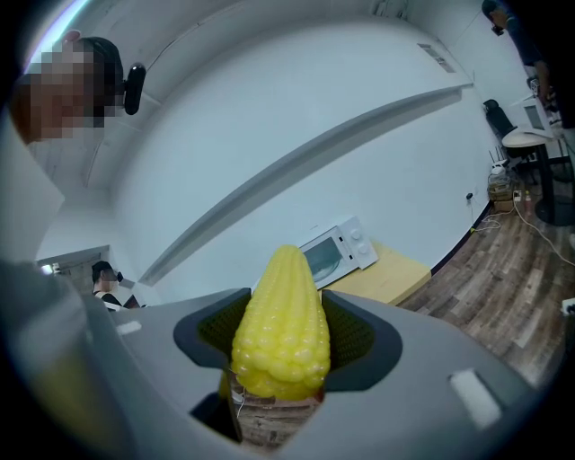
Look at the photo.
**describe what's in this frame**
A gripper holds a yellow ear of corn in a white-walled room with a wood-look floor, with a white microwave on a light wood surface behind it and people around the edges.

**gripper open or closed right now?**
It's closed on a yellow ear of corn.

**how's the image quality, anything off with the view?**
It's bright enough to see clearly, but there's strong fisheye distortion with dark corners.

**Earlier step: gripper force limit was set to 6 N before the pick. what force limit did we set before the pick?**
6 N

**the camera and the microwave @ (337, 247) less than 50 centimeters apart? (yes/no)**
no

